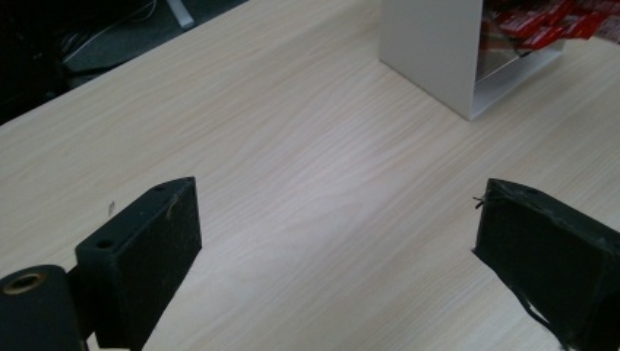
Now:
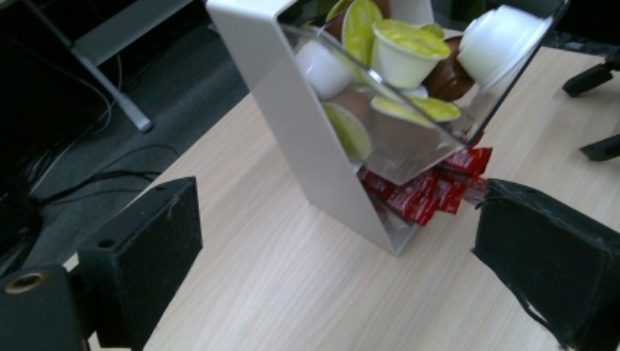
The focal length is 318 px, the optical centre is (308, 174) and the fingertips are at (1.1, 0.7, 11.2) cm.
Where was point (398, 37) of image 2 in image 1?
out of view
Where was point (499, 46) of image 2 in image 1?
out of view
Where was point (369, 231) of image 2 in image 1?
[445, 92]
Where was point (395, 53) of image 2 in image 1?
out of view
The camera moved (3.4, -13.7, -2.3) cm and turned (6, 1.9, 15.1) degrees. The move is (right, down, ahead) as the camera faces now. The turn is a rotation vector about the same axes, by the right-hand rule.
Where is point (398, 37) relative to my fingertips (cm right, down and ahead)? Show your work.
Match in image 1: out of view, so can't triangulate
Estimated depth ≈ 19.8 cm
Right of the camera = (x − centre x) × depth / focal length = (398 − 308) × 19.8 / 318 = 5.6 cm
Down from the camera = (y − centre y) × depth / focal length = (37 − 174) × 19.8 / 318 = -8.5 cm
Offset = (right, down, depth) − fingertips = (5.6, -8.5, 19.8) − (1.1, 0.7, 11.2) = (4.5, -9.2, 8.6) cm
Would closing now pinch that exact spot? no
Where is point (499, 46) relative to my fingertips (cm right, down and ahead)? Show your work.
Match in image 1: out of view, so can't triangulate
Estimated depth ≈ 18.5 cm
Right of the camera ≈ 11.2 cm
Down from the camera ≈ -7.6 cm
Offset = (right, down, depth) − fingertips = (11.2, -7.6, 18.5) − (1.1, 0.7, 11.2) = (10.1, -8.3, 7.3) cm
Would closing now pinch that exact spot? no
